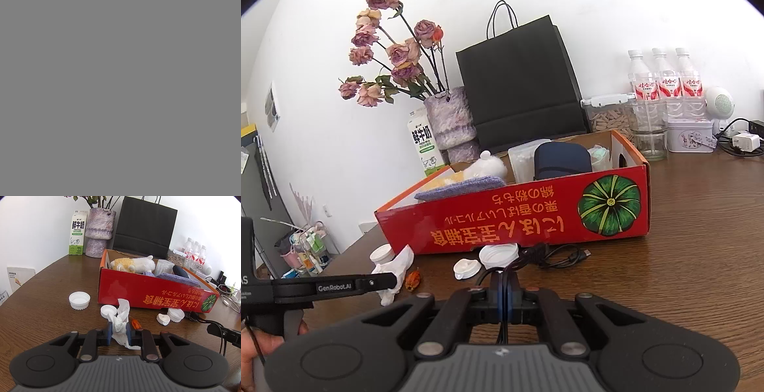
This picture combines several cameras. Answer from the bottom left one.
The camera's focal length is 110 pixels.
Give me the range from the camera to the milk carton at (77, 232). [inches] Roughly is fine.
18 inches
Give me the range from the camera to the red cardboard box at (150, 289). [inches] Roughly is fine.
8 inches
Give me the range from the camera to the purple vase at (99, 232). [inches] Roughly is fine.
17 inches
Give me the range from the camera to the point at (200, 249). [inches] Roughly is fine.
20 inches
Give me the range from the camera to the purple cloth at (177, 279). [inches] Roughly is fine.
7 inches
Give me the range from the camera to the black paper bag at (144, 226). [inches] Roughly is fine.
17 inches
